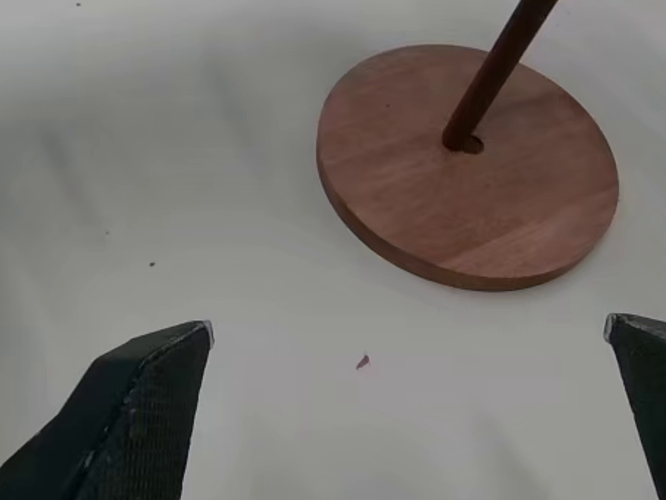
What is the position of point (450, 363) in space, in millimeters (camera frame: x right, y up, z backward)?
(42, -41, -205)

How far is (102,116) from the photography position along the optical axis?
0.251m

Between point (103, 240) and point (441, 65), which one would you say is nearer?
point (103, 240)

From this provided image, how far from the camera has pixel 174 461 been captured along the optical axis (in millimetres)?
83

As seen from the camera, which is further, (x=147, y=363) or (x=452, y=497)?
(x=452, y=497)

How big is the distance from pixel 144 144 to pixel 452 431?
167 millimetres

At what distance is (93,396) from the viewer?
0.070 meters

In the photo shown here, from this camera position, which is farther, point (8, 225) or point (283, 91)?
point (283, 91)

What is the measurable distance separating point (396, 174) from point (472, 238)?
0.042 m

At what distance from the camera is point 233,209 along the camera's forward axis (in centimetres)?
23.2

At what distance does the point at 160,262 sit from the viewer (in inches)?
8.48

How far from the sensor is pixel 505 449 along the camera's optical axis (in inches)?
7.28

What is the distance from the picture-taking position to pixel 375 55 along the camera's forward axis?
28.0 centimetres

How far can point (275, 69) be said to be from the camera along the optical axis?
27.9 centimetres

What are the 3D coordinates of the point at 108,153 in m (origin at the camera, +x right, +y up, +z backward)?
(-0.091, 0.039, -0.240)

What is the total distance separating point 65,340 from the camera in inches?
7.64

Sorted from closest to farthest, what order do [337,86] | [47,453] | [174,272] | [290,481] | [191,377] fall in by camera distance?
[47,453] → [191,377] → [290,481] → [174,272] → [337,86]

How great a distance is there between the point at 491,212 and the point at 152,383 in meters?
0.186

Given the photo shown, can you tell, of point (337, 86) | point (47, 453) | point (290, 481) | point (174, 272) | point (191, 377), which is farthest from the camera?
point (337, 86)

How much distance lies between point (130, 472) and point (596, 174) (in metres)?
0.243

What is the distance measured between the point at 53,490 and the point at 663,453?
81mm

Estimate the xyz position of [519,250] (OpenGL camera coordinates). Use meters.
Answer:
(0.074, 0.000, -0.227)

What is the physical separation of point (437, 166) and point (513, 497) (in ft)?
0.440
